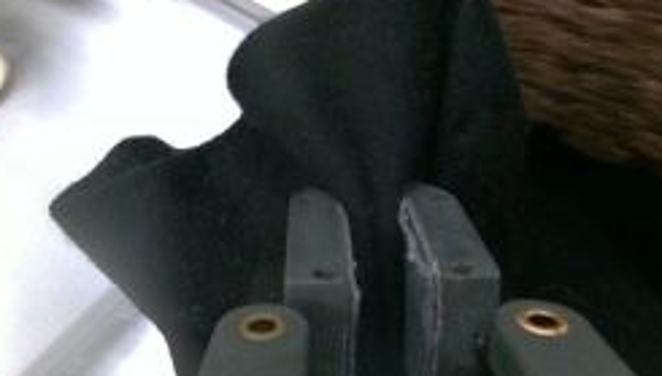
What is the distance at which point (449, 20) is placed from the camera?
0.10 m

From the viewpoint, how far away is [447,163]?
0.10 metres

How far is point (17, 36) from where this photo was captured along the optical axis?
269 mm

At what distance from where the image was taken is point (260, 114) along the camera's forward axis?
10.3 cm

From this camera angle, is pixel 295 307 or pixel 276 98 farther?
pixel 276 98

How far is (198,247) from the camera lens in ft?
0.36

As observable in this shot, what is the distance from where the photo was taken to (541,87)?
16.5cm

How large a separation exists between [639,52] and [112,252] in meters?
0.12

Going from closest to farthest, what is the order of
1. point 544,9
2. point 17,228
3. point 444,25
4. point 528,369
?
point 528,369 < point 444,25 < point 544,9 < point 17,228

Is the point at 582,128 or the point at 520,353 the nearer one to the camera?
the point at 520,353

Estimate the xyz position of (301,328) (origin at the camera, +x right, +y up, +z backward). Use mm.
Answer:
(-3, -16, -67)

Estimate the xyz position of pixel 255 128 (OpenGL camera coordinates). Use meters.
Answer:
(-0.014, 0.011, -0.105)

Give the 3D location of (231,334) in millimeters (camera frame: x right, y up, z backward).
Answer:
(-11, -17, -66)

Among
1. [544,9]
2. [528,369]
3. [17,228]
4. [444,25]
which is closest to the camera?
[528,369]

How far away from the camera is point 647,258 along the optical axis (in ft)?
0.49

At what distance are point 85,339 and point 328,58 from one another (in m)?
0.13

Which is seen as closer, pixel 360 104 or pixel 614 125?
pixel 360 104

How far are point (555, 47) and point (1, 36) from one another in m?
0.25

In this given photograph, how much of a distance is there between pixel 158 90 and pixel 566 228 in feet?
0.52

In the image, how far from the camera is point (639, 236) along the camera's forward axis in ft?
0.50

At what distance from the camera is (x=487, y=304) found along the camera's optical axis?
75 mm

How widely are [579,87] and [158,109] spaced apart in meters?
0.15

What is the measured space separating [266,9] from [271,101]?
15.0cm
